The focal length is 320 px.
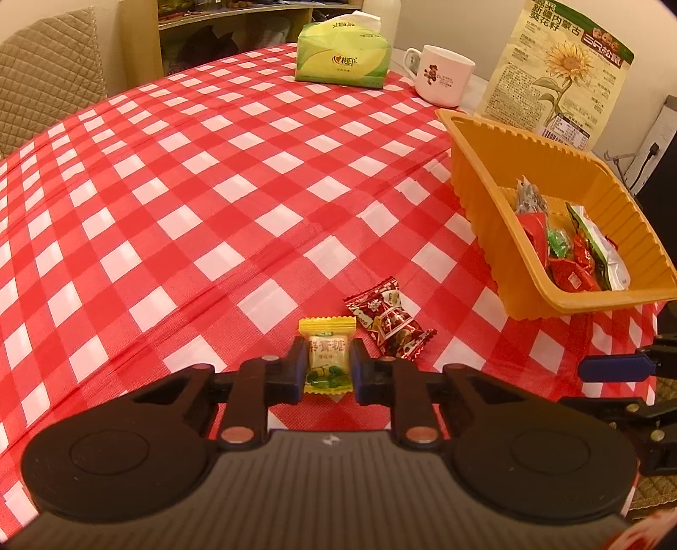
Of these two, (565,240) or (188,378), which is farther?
(565,240)

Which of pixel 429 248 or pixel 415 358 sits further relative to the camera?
pixel 429 248

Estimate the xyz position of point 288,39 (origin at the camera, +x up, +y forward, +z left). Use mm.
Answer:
(917, 1019, 171)

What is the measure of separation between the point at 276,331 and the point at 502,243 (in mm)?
162

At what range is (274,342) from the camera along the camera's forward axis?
17.5 cm

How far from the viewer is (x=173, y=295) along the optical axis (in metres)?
0.185

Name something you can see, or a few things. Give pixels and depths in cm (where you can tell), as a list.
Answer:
- sunflower-seed bag [559,72]: 31.1 cm
- dark red wrapped candy [387,324]: 17.8 cm
- green tissue pack [342,61]: 38.6 cm
- orange tray [478,191]
- white mug [442,76]: 38.5 cm
- yellow-and-green wrapped candy [327,353]: 14.5 cm

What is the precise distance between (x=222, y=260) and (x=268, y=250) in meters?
0.033

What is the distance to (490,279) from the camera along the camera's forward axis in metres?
0.226

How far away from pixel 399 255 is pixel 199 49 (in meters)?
1.255

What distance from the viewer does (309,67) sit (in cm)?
39.6

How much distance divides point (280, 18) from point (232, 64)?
802 mm

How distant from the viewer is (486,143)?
27.4 centimetres

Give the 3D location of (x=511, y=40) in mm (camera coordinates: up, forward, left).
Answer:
(349, 329, -277)

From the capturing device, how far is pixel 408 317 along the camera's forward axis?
0.179 metres

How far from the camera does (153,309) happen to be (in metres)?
0.177

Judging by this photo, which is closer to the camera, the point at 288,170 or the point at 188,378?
the point at 188,378

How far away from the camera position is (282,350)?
0.173 meters
